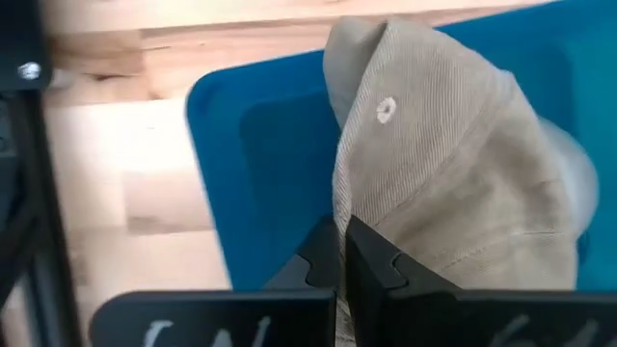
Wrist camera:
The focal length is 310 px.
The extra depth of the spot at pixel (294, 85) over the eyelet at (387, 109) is 10.9 cm.
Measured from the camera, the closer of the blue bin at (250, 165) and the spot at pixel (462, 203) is the spot at pixel (462, 203).
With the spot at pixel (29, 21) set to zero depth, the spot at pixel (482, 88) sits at -7.8 cm.
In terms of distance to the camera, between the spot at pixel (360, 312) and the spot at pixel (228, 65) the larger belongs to the spot at pixel (228, 65).
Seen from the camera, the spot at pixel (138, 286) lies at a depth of 23.4 cm.
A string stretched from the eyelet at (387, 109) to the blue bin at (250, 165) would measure 13.8 cm.
